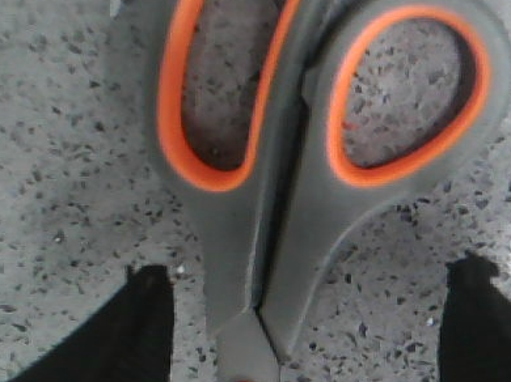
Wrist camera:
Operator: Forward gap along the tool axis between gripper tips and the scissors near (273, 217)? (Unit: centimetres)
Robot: About 3.9 cm
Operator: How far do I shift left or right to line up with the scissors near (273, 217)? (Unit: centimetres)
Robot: Left by 0.8 cm
